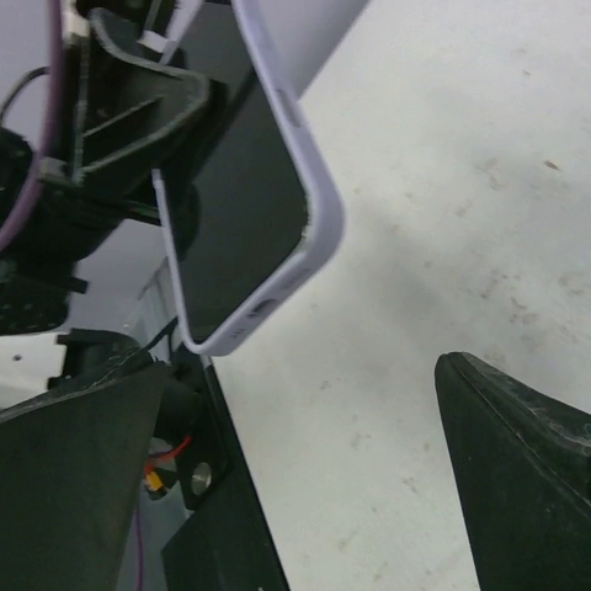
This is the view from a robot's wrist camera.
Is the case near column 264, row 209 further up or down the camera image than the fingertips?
up
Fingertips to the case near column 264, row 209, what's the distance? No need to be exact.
about 2 in
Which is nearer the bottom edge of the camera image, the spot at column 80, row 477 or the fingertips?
the spot at column 80, row 477
